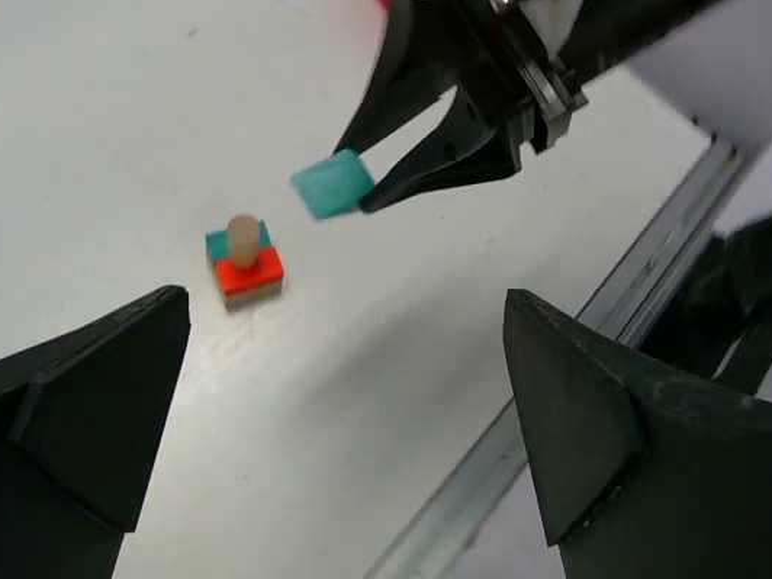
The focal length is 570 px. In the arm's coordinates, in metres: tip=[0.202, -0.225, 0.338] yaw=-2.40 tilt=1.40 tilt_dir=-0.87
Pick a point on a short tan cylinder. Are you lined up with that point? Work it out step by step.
Short tan cylinder: at (244, 231)
Spot straight below the gripper: (260, 463)
Gap right in the picture ≈ -0.031 m
Gap up in the picture ≈ 0.148 m
Picture right, in the arm's axes = (cos(yaw), sin(yaw)) = (cos(-2.40), sin(-2.40)) = (-0.737, -0.675)
Picture up, in the arm's axes = (-sin(yaw), cos(yaw)) = (0.675, -0.737)
Move = gap right · picture right + gap up · picture up = -0.031 · (-0.737, -0.675) + 0.148 · (0.675, -0.737) = (0.123, -0.088) m
New position = tip + move = (0.202, -0.225) + (0.123, -0.088) = (0.325, -0.313) m
Length of the move = √(0.123² + (-0.088)²) = 0.151 m
Lined up (within 0.02 m)? 0.151 ≥ 0.02, so no
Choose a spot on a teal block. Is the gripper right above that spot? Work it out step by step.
Teal block: at (334, 183)
Spot straight below the gripper: (260, 463)
Gap right in the picture ≈ 0.011 m
Gap up in the picture ≈ 0.099 m
Picture right, in the arm's axes = (cos(yaw), sin(yaw)) = (cos(-2.40), sin(-2.40)) = (-0.737, -0.675)
Picture up, in the arm's axes = (-sin(yaw), cos(yaw)) = (0.675, -0.737)
Move = gap right · picture right + gap up · picture up = 0.011 · (-0.737, -0.675) + 0.099 · (0.675, -0.737) = (0.059, -0.080) m
New position = tip + move = (0.202, -0.225) + (0.059, -0.080) = (0.261, -0.305) m
Length of the move = √(0.059² + (-0.080)²) = 0.099 m
Lined up (within 0.02 m)? 0.099 ≥ 0.02, so no
